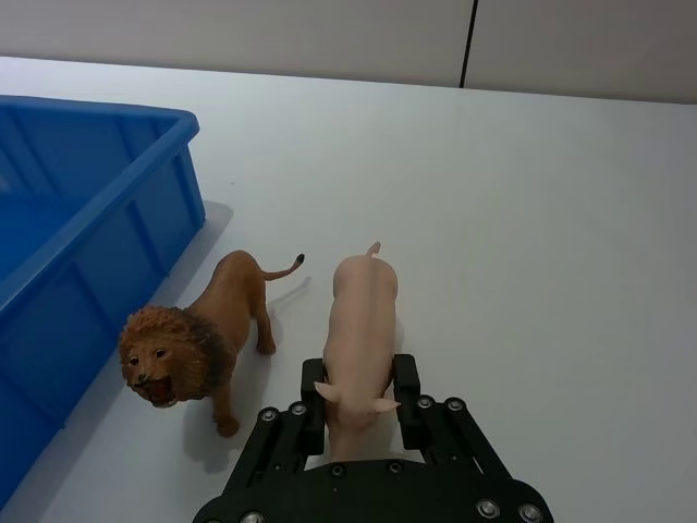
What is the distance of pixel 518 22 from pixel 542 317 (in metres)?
0.31

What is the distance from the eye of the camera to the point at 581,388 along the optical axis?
200mm

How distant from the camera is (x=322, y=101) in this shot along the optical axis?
1.367 ft

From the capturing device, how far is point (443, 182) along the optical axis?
324 mm

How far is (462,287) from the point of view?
0.818 ft

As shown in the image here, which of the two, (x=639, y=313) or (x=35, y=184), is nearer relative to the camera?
(x=639, y=313)

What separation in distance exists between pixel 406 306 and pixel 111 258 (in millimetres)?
151

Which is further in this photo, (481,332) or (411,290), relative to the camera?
(411,290)

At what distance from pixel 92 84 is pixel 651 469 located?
21.79 inches

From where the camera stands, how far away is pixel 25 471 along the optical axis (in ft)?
0.56

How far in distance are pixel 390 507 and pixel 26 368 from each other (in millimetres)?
146

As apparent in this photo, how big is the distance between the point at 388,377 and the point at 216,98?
0.36 m

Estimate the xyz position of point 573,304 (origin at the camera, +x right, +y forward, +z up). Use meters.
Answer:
(0.127, 0.239, -0.024)

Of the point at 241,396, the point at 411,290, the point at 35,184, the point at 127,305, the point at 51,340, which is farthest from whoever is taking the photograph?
the point at 35,184

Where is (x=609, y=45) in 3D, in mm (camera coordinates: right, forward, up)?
(247, 399, 204)

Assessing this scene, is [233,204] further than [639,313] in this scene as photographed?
Yes

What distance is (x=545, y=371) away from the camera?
20.8 centimetres

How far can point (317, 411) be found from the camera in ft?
0.49

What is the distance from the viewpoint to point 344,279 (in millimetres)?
183

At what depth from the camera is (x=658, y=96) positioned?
0.42 m

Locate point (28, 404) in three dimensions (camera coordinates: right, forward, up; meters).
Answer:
(-0.123, 0.164, -0.055)

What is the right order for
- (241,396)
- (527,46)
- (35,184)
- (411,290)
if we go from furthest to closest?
(527,46) > (35,184) > (411,290) > (241,396)
